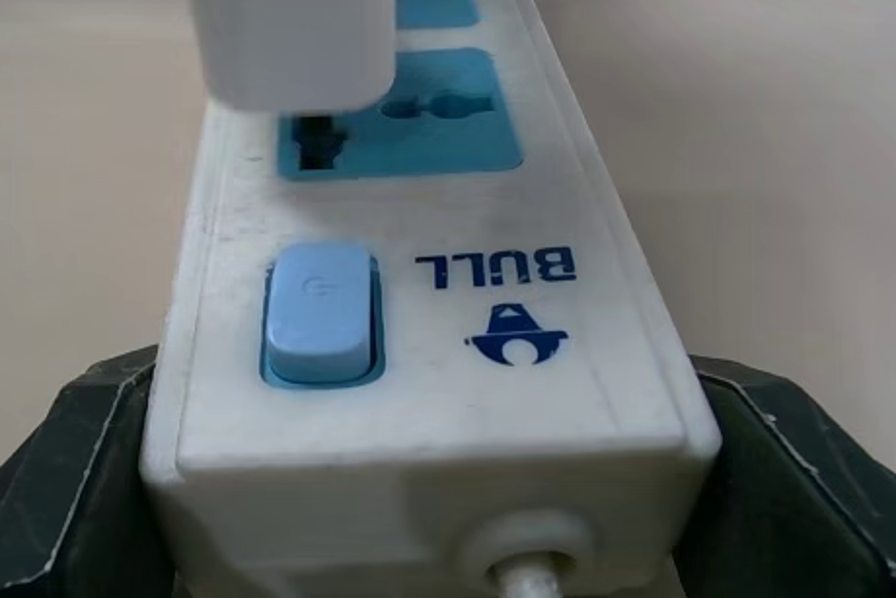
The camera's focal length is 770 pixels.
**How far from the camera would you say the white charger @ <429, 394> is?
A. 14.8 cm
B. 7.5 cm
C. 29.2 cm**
B.

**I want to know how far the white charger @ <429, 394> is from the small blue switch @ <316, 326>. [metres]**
0.013 m

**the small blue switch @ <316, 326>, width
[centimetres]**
1.1 cm

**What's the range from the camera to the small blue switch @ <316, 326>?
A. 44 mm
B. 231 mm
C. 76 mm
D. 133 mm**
C.

